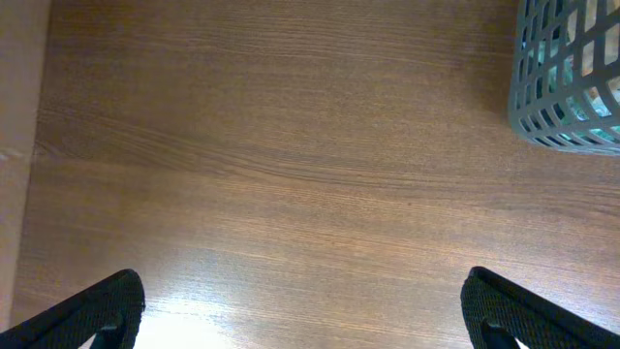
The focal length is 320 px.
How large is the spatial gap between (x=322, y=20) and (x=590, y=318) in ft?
1.614

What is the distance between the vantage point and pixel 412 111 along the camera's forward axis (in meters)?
0.401

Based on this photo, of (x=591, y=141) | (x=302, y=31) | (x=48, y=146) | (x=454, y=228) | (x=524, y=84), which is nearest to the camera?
(x=591, y=141)

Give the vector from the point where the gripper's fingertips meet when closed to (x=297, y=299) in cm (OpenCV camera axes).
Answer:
(-1.7, 12.8, 31.6)

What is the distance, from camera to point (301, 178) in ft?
1.364

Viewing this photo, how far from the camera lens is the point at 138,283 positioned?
9.3cm

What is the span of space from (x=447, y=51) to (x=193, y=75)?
342mm

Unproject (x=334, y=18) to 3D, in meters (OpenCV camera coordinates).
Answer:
(0.031, -0.209, 0.418)

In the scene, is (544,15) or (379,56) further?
(379,56)

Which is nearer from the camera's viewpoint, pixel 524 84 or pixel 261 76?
pixel 524 84

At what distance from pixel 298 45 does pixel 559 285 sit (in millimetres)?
442

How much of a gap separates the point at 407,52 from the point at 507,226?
0.819ft

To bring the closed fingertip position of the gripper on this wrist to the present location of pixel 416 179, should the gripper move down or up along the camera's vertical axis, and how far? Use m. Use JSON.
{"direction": "up", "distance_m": 0.028}

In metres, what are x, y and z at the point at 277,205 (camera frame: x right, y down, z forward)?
(-0.045, 0.039, 0.419)

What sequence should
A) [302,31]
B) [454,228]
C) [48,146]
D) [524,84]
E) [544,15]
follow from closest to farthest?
[544,15] < [524,84] < [454,228] < [302,31] < [48,146]

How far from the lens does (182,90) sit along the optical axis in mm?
442

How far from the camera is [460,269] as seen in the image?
1.268 ft

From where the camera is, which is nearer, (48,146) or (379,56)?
(379,56)

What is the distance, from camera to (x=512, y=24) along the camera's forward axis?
0.389 meters

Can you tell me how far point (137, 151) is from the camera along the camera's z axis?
0.448 metres

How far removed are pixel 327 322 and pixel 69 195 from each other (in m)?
0.415

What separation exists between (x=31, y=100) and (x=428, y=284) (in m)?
0.618

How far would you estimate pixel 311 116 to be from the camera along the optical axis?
41.7 centimetres

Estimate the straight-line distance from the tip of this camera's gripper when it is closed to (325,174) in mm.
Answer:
319

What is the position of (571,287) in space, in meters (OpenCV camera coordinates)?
(0.308, 0.133, 0.370)

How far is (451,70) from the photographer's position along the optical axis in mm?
396

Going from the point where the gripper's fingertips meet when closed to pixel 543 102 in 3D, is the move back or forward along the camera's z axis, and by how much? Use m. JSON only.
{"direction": "forward", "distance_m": 0.181}
